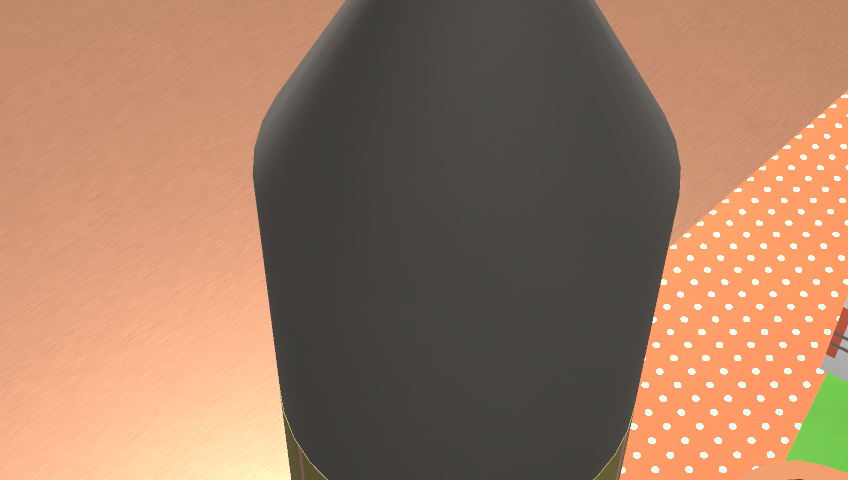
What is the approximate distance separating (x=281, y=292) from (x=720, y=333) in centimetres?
29.6

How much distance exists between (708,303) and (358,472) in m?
0.272

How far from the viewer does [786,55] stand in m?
1.561

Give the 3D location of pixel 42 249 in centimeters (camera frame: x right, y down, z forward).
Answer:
(-35.8, 0.9, 139.1)

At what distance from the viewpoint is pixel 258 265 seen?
138.1 centimetres

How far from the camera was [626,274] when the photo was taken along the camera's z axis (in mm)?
285

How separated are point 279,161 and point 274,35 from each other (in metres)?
1.308

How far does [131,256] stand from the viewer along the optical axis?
54.60 inches

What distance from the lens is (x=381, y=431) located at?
1.024 feet

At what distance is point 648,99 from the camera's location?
29.6cm

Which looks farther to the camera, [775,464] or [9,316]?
[9,316]

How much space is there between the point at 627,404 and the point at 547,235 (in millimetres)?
79

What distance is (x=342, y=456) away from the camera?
33.1 centimetres

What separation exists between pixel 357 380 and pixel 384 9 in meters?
0.080

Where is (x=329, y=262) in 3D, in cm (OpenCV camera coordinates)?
(-1.8, 0.4, 28.2)

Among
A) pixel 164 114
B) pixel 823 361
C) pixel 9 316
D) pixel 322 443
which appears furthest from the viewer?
pixel 164 114

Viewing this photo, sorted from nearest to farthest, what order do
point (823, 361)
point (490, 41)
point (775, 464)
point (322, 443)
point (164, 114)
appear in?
point (490, 41), point (322, 443), point (775, 464), point (823, 361), point (164, 114)

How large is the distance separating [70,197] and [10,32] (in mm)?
251

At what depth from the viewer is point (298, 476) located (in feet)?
1.205

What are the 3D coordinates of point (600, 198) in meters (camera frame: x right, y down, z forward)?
(0.033, -0.008, 0.277)

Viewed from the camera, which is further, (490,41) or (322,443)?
(322,443)

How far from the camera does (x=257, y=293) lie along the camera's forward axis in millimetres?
1360
